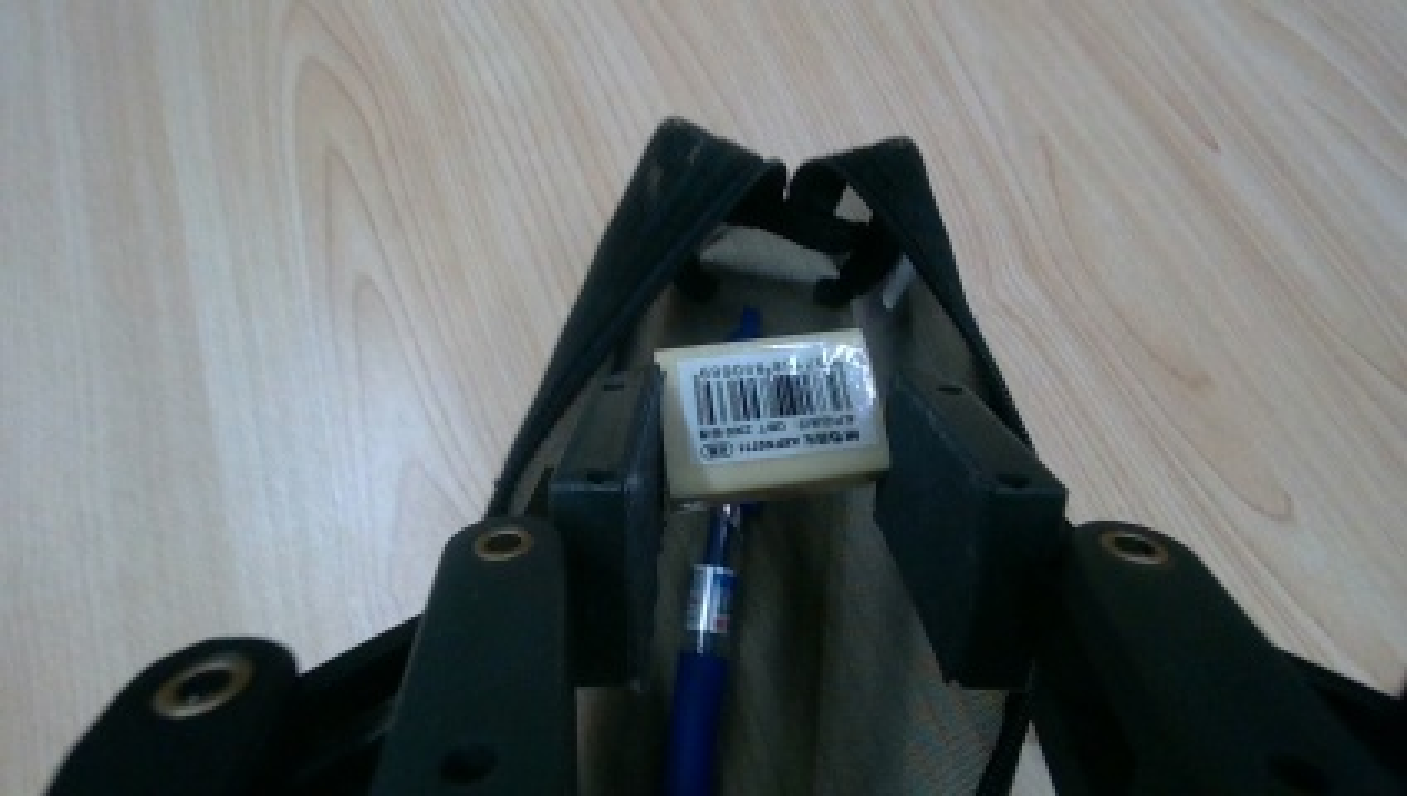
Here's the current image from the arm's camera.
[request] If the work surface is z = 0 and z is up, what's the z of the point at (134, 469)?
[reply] It's 0 millimetres up.
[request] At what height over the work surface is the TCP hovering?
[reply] The tips are 83 millimetres up.
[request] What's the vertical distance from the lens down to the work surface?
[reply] The camera is at 189 millimetres.
